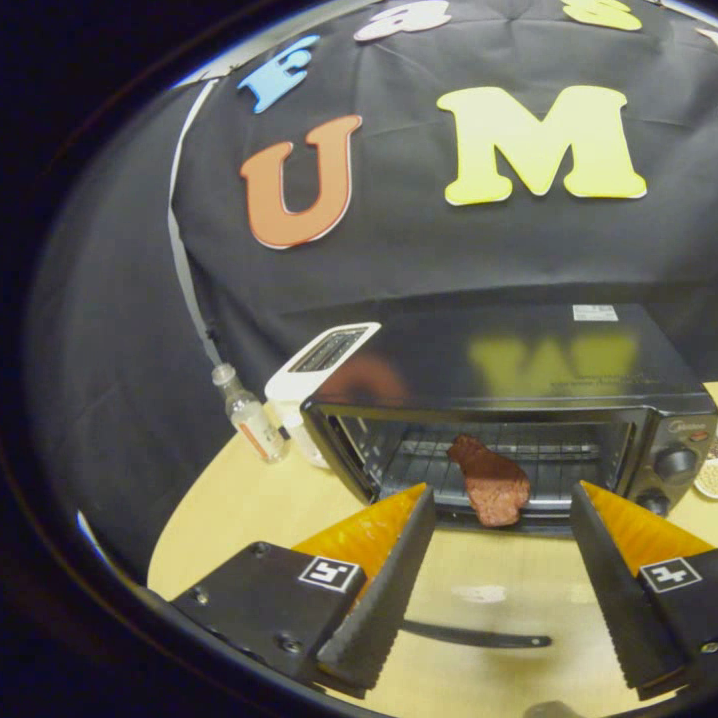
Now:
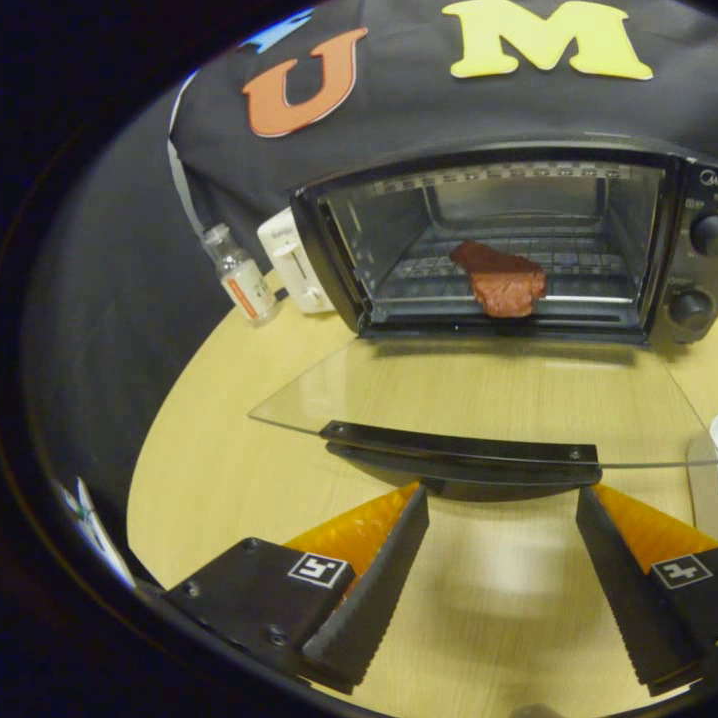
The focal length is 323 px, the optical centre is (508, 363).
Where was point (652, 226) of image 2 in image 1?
[622, 456]
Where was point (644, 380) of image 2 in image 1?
hidden
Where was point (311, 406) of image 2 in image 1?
hidden
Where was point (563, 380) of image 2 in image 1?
[542, 560]
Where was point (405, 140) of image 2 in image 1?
[401, 281]
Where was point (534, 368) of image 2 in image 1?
[519, 549]
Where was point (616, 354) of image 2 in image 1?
hidden
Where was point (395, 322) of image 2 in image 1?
hidden
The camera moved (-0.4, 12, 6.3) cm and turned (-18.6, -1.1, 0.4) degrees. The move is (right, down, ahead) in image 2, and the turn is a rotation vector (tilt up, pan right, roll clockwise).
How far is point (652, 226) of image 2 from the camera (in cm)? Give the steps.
In image 1: (622, 456)
Lens distortion: too large to triangulate
Depth ≈ 19.7 cm
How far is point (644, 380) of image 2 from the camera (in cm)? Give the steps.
In image 1: hidden, so can't triangulate
Depth ≈ 26.2 cm
